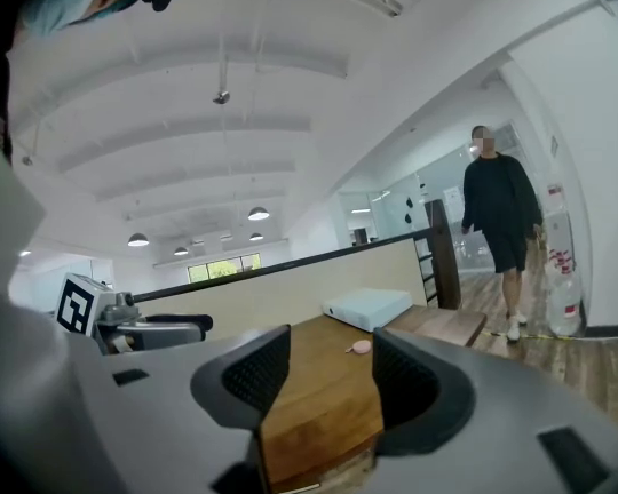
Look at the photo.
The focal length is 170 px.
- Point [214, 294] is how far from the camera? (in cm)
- Estimated at 66.3 centimeters.
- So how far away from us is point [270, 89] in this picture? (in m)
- Depth: 2.149 meters.
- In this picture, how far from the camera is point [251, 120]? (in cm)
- Maybe 269.4 centimeters.
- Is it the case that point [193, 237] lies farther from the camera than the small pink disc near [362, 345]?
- Yes.
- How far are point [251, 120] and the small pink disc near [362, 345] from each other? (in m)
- Close to 3.654 meters.
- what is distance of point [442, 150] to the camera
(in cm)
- It's 240.9 centimeters away.
